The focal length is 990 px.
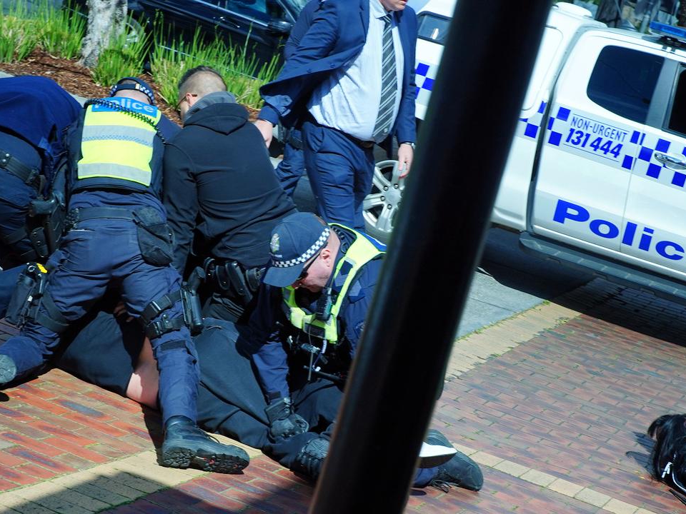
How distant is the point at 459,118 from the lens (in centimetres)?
153

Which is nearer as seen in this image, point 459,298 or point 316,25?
point 459,298

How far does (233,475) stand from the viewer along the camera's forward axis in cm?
424

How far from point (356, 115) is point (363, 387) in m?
4.91

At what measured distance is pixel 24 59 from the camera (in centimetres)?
1270

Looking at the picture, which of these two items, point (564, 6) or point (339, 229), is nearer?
point (339, 229)

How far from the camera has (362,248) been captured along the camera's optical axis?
4433mm

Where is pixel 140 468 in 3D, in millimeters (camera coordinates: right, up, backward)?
(-840, -879, -4105)

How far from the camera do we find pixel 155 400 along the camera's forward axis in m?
4.78

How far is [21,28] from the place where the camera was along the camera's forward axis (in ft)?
41.7

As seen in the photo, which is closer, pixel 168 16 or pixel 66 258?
pixel 66 258

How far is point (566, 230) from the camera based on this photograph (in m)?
8.01

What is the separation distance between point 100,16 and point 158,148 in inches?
320

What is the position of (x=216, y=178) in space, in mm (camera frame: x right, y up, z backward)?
(-651, 405, -5091)

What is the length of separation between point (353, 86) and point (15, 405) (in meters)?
3.04

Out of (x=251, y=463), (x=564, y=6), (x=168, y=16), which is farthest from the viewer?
(x=168, y=16)

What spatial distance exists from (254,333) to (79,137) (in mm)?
1256

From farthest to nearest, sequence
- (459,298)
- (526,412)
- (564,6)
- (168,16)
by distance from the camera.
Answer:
(168,16) > (564,6) > (526,412) > (459,298)

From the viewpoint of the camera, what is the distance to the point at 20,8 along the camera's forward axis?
13378mm

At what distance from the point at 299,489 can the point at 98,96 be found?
853 cm

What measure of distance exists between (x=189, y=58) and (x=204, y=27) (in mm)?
641

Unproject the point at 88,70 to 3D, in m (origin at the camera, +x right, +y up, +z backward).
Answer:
(-3.25, 2.39, -12.63)

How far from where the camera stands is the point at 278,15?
12242 millimetres
